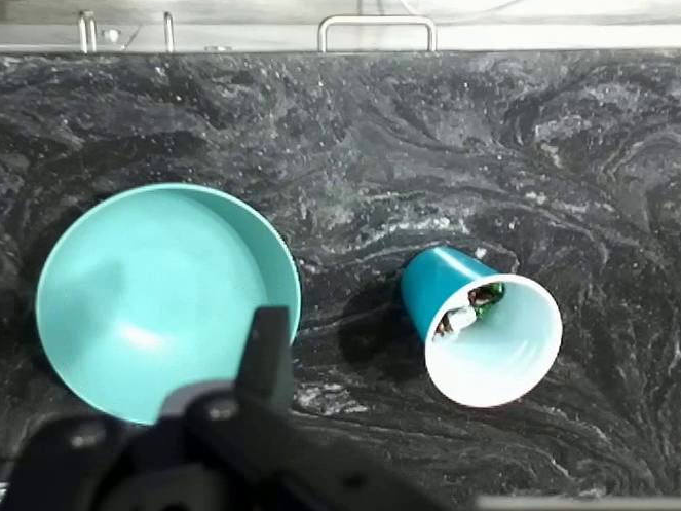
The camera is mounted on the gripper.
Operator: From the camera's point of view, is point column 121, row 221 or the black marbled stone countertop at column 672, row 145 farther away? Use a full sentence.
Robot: Seen from the camera, of the black marbled stone countertop at column 672, row 145 and point column 121, row 221 the further one is the black marbled stone countertop at column 672, row 145.
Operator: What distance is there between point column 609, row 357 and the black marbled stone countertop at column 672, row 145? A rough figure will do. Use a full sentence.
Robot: The distance separating point column 609, row 357 and the black marbled stone countertop at column 672, row 145 is roughly 20 centimeters.
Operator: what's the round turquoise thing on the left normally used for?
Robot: holding or serving food
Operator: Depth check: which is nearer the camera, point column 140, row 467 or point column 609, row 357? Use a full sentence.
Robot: Looking at point column 140, row 467 and point column 609, row 357, the camera sits closer to point column 140, row 467.
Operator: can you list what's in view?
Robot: a turquoise bowl, a teal cup on its side with some shiny bits inside, a dark marbled countertop, metal handles along the top and part of a black gripper.
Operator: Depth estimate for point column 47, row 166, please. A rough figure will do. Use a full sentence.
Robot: Point column 47, row 166 lies at roughly 52 centimeters from the camera.
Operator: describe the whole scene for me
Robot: a dark swirly countertop holds a big turquoise bowl on the left and a teal cup with a white inside tipped over on the right. there are some small shiny green, brown and silvery things inside the cup. a black gripper reaches in from the bottom, and metal handles show along the top edge.
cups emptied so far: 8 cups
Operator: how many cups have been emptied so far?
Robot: 8 cups
